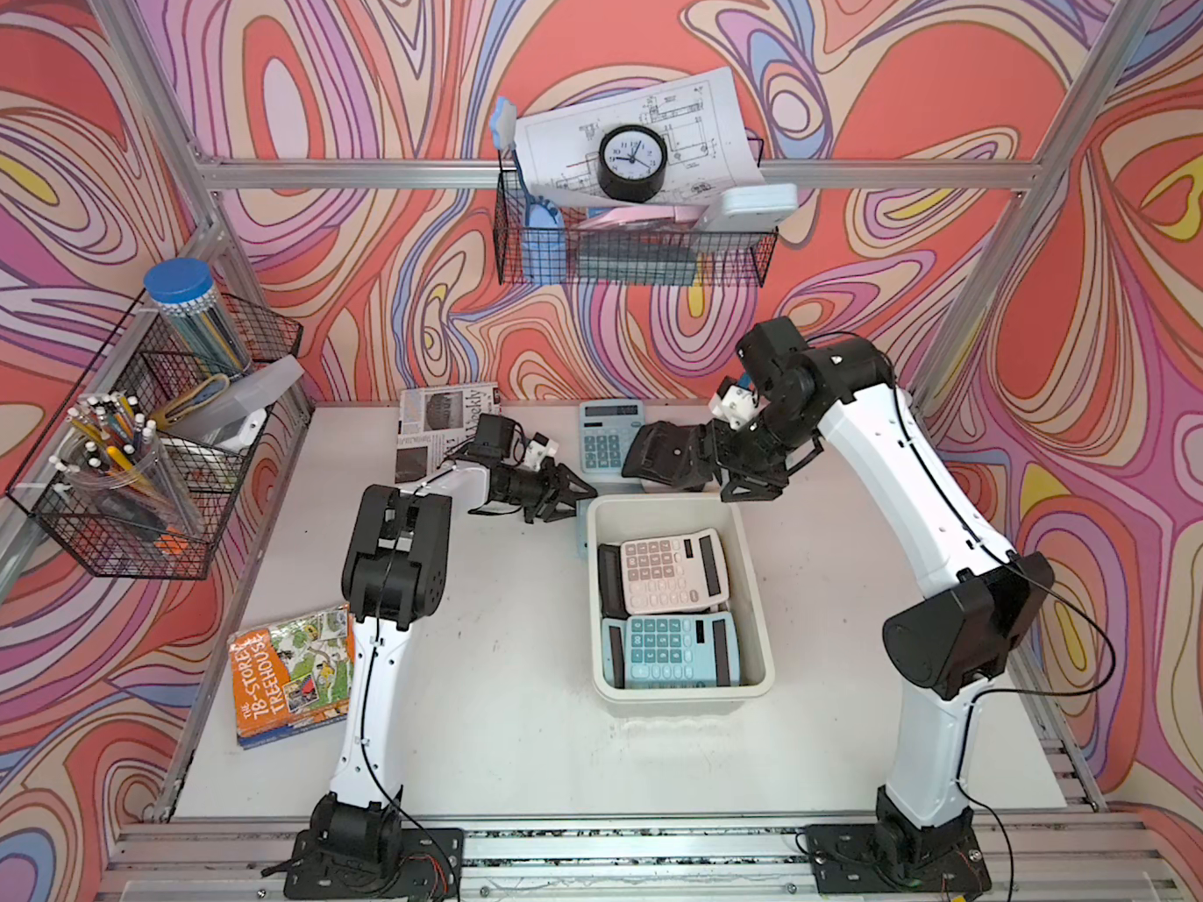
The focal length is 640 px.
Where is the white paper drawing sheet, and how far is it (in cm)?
(683, 139), 84.6 cm
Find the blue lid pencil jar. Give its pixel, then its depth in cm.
(184, 289), 70.3 cm
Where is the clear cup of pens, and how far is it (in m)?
(110, 449), 0.572 m
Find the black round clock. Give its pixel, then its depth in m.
(633, 159), 0.800 m
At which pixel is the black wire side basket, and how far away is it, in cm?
(141, 470), 62.4 cm
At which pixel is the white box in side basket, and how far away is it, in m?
(233, 420), 0.736 m
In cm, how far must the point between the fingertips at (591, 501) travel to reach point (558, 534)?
7.6
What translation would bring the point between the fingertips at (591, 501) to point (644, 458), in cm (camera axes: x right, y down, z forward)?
9.0, -7.2, 2.4
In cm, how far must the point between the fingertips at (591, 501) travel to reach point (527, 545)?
12.6
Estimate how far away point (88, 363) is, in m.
0.687
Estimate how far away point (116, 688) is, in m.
0.774
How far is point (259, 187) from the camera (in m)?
0.931
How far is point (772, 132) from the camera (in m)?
0.900
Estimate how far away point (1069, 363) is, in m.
0.878
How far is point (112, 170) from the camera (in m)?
0.768
